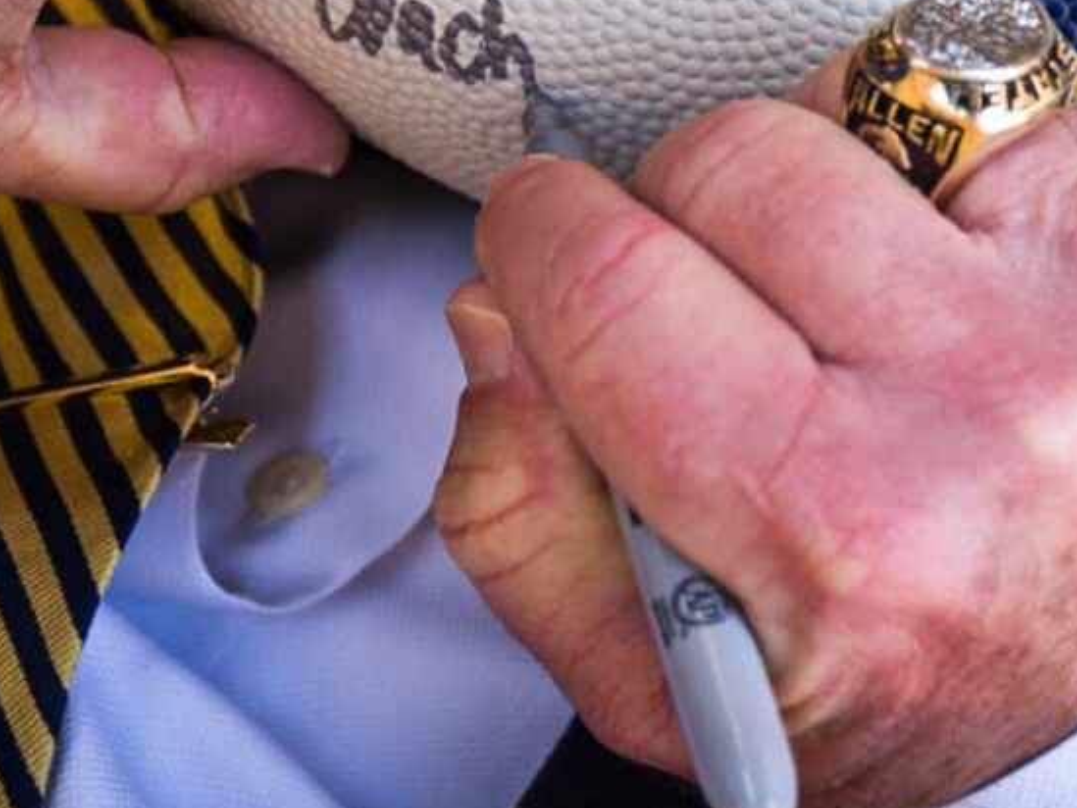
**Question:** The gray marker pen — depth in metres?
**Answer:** 0.425 meters

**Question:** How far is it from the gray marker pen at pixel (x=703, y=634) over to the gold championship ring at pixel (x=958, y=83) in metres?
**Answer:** 0.081 meters

